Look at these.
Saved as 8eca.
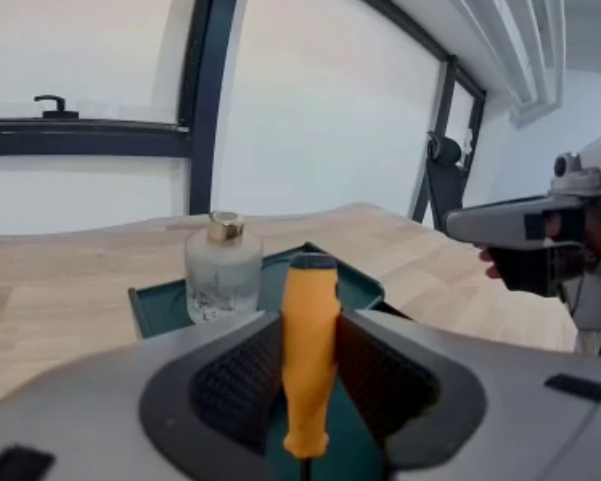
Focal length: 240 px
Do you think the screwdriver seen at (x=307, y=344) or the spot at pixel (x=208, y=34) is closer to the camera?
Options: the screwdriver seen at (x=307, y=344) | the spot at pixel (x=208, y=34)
the screwdriver seen at (x=307, y=344)

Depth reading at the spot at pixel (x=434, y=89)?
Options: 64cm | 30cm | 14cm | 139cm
139cm

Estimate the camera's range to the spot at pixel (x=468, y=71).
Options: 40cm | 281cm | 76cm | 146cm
146cm

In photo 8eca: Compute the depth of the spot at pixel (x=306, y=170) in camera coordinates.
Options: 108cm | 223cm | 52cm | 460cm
108cm

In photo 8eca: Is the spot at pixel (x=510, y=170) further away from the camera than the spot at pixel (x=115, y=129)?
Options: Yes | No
Yes

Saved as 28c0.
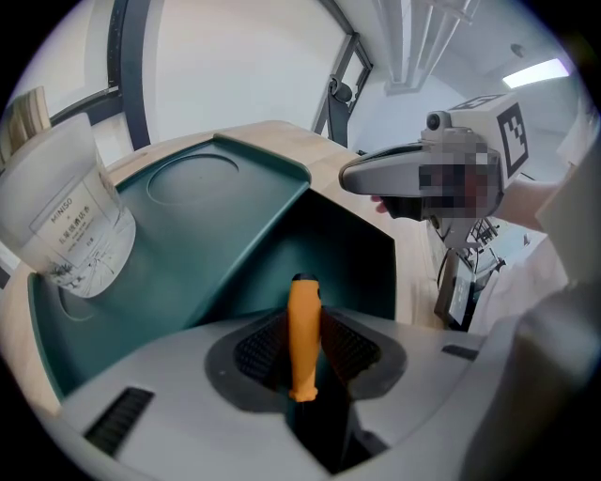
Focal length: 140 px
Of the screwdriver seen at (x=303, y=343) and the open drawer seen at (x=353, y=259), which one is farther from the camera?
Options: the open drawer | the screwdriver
the open drawer

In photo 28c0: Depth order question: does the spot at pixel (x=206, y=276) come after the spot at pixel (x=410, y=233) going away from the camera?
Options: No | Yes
No

